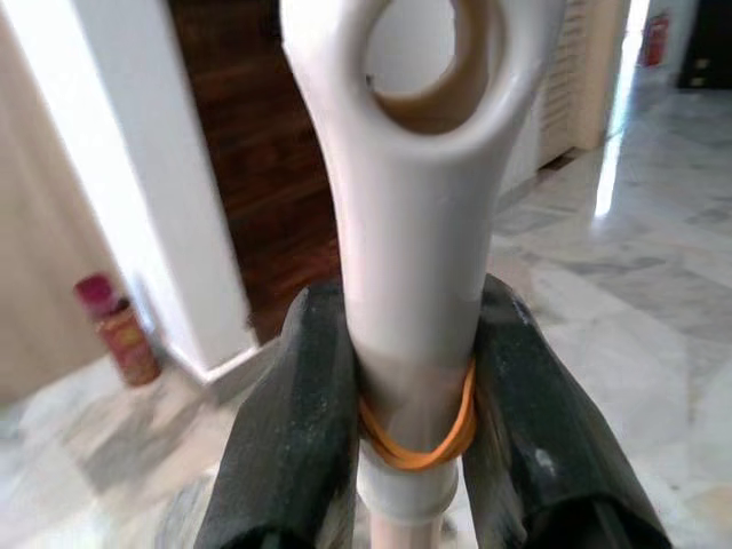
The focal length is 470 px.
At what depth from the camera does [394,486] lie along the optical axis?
0.288 feet

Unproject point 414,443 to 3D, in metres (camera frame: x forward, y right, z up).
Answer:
(0.075, 0.007, -0.028)

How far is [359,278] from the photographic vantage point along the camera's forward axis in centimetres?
6.4

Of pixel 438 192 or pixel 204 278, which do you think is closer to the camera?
pixel 438 192

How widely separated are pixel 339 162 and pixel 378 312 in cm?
2.1

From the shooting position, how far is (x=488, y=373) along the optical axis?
66 millimetres

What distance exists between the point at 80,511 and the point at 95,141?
0.728 m

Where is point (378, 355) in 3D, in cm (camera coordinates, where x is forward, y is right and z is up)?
(6.8, 0.1, -1.2)

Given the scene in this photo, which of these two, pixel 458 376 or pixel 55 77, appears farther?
pixel 55 77

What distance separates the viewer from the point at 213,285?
1.000 m

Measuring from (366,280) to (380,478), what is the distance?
44mm

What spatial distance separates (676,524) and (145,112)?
1.170m

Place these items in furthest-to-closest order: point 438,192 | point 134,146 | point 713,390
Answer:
point 713,390
point 134,146
point 438,192

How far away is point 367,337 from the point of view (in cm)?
6.8

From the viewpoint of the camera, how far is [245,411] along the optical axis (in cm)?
6.3

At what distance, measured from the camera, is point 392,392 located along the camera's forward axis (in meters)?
0.071

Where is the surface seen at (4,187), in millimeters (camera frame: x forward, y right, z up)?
(1036, -821, 191)

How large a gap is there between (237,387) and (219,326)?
17.5cm

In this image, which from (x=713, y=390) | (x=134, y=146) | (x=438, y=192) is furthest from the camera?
(x=713, y=390)

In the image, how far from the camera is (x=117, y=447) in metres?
1.036

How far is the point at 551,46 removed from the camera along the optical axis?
2.51 inches

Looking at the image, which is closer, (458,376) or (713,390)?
(458,376)

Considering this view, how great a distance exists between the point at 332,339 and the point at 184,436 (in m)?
1.121
